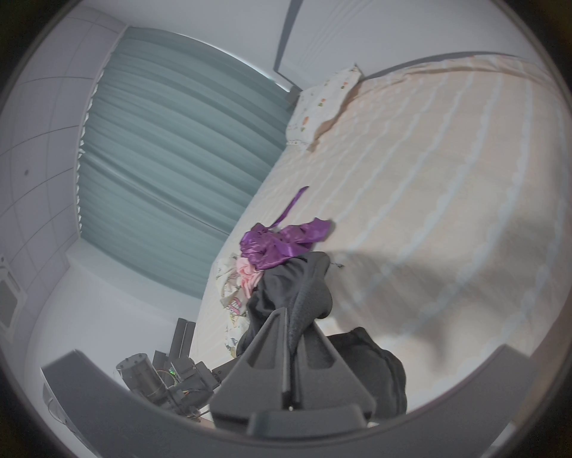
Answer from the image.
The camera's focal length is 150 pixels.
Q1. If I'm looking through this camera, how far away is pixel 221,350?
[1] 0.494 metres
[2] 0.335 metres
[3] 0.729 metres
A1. [1]

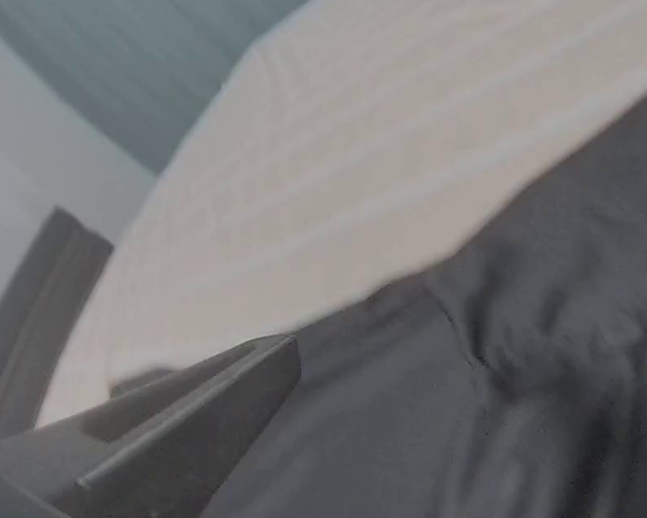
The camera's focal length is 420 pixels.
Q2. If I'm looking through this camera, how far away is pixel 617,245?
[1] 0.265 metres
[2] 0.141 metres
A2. [2]

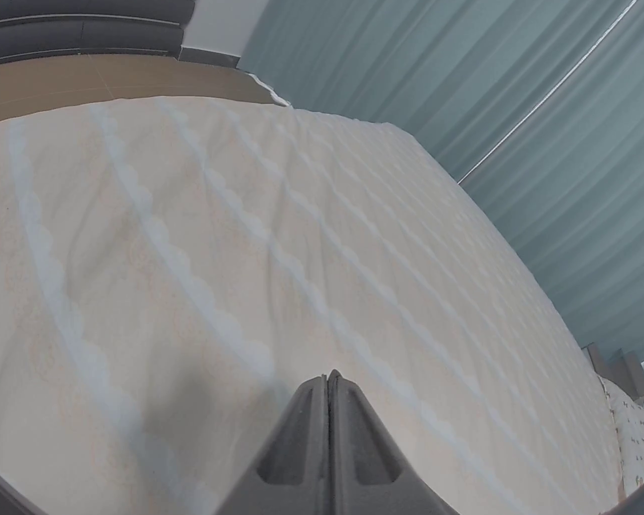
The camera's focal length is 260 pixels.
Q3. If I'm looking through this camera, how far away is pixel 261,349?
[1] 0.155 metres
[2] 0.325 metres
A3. [1]

